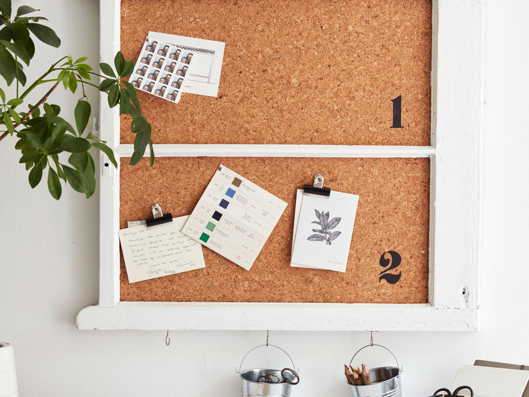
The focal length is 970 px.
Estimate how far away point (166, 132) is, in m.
1.738
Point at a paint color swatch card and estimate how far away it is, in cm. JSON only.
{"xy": [234, 217], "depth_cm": 174.3}
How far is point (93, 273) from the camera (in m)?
1.761
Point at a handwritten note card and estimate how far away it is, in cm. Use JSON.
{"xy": [158, 249], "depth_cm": 174.0}
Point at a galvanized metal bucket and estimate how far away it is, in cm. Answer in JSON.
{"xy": [266, 393], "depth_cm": 168.6}
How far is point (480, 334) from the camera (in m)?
1.767
